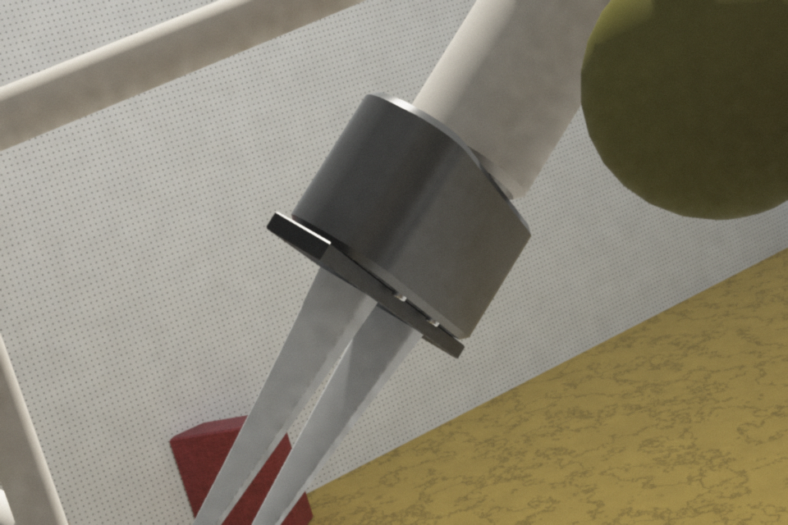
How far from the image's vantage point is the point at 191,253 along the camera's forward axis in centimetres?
267.1

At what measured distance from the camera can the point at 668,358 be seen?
10.027ft

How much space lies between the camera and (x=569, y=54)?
39.5 centimetres

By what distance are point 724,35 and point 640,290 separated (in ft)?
10.548

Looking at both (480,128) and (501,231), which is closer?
(480,128)

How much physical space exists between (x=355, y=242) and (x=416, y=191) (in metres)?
0.024

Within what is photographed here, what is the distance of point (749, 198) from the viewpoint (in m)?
0.274

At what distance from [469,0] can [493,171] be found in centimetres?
276.0

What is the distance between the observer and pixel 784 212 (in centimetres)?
373.6

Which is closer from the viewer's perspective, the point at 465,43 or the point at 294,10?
the point at 294,10

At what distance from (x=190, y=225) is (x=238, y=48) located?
96.86 inches

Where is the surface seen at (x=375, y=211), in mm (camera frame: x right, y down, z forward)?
(-5, -15, 358)

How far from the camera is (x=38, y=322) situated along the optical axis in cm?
249.0

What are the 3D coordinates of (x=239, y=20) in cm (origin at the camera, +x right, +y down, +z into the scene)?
(-3.1, -4.8, 24.2)

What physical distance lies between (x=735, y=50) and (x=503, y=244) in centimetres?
17.6

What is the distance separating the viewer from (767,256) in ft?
12.124

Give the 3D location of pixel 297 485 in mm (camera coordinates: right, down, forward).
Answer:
(-33, 77, 419)

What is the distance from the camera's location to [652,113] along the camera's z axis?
0.875 ft

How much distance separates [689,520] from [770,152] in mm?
2024

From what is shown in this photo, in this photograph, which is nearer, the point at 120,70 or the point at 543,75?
the point at 120,70

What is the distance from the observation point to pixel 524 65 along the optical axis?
15.40 inches

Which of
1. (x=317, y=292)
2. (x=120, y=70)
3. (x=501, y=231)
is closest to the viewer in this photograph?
(x=120, y=70)

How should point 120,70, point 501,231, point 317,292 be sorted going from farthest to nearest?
point 501,231
point 317,292
point 120,70
